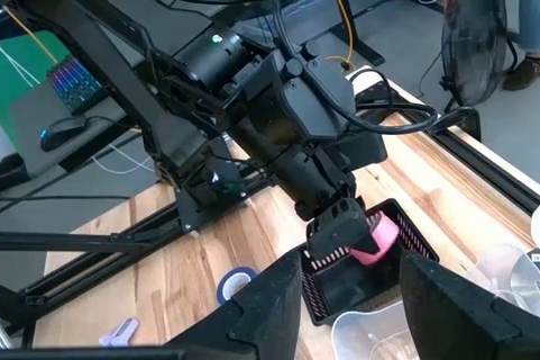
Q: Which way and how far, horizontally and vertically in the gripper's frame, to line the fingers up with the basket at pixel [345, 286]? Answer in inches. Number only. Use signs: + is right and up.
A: (1, -8)
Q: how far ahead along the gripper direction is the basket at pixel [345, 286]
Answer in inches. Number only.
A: 11
